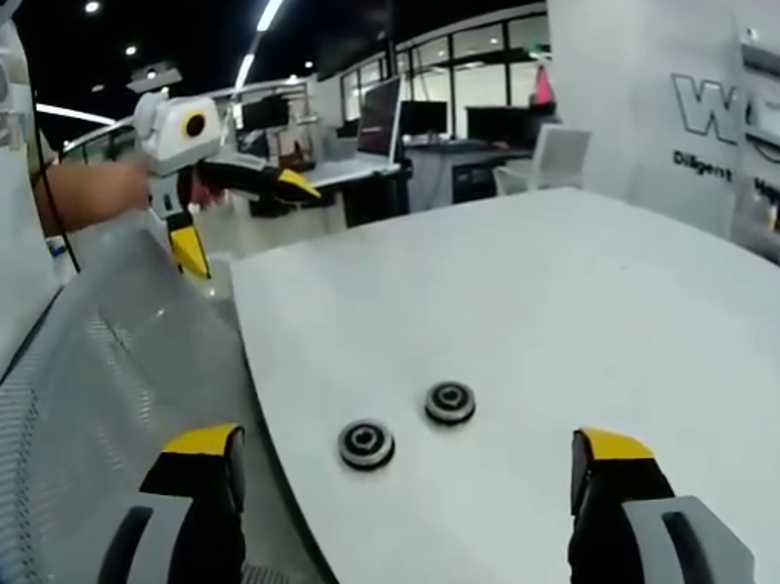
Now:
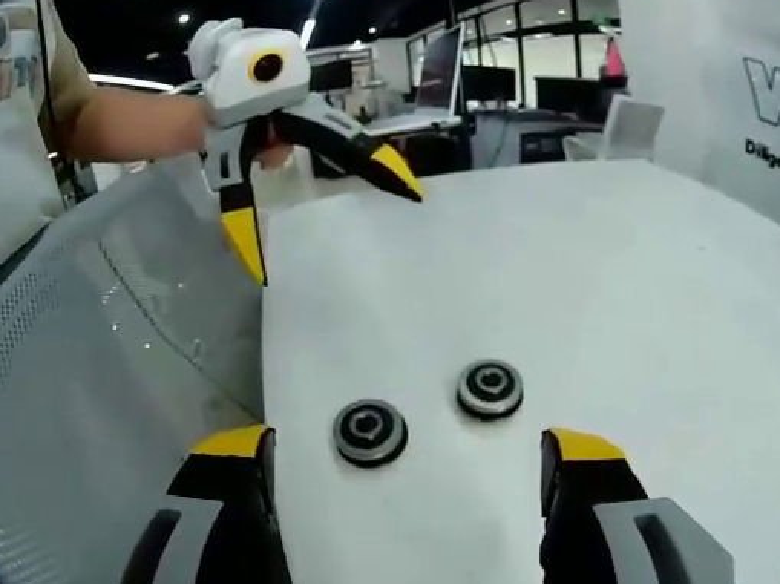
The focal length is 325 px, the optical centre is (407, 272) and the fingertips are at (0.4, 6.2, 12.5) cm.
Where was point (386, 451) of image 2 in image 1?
[380, 457]
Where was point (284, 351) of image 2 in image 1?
[270, 384]
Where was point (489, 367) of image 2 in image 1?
[448, 386]
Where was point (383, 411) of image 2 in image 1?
[375, 427]
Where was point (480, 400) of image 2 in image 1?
[444, 411]
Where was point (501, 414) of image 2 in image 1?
[461, 420]
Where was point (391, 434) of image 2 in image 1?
[383, 444]
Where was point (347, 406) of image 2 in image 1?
[346, 426]
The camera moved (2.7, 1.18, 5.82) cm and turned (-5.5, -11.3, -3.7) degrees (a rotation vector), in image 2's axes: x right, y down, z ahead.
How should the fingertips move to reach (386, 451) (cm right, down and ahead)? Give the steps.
In image 1: (380, 457)
Lens distortion: too large to triangulate
Depth ≈ 15.9 cm
Right of the camera ≈ -1.2 cm
Down from the camera ≈ 9.8 cm
Offset = (right, down, depth) − fingertips = (-1.2, 9.8, 15.9) − (0.4, 6.2, 12.5) = (-1.6, 3.6, 3.4) cm
Between the fingers? no
